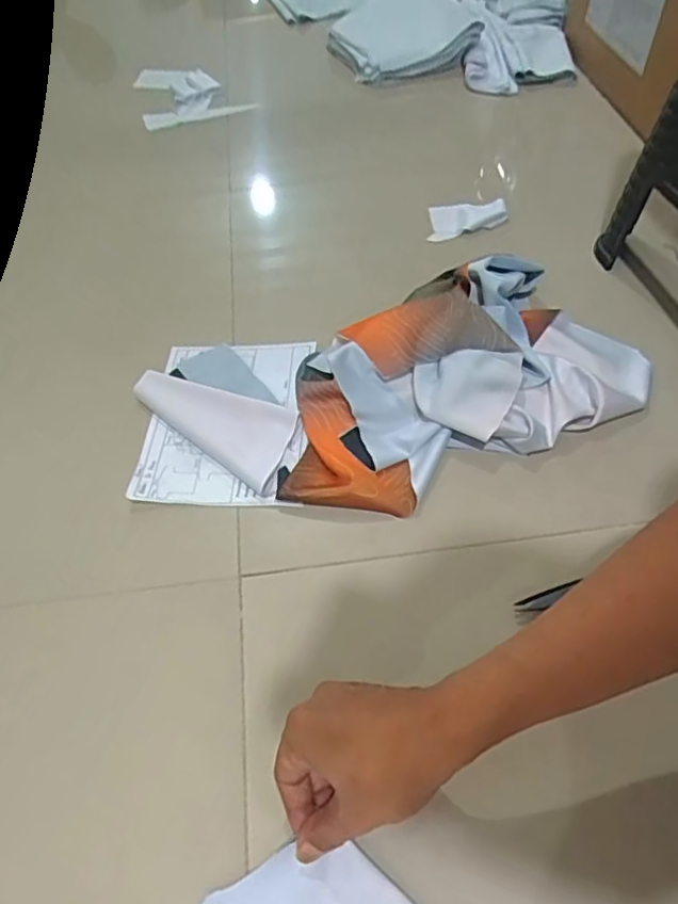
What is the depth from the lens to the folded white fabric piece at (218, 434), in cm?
63.0
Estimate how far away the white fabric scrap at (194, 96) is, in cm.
106.5
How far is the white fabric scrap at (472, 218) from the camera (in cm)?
80.8
